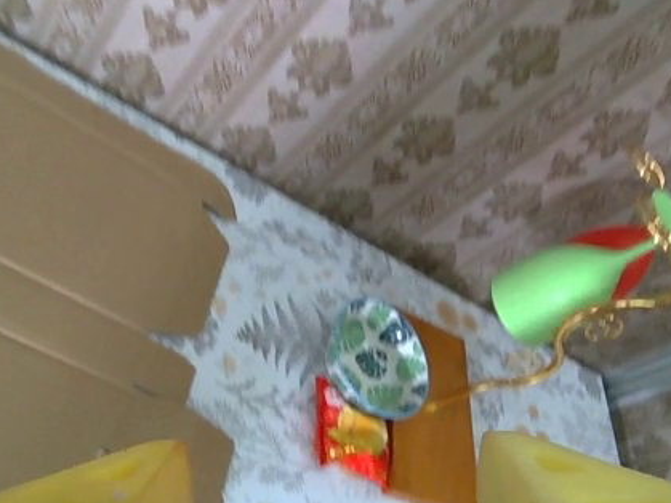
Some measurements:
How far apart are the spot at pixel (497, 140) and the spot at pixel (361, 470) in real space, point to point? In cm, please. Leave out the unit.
36.3
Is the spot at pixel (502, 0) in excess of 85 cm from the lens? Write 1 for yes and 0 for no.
0
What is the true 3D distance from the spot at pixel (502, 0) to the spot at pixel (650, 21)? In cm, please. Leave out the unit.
13.4
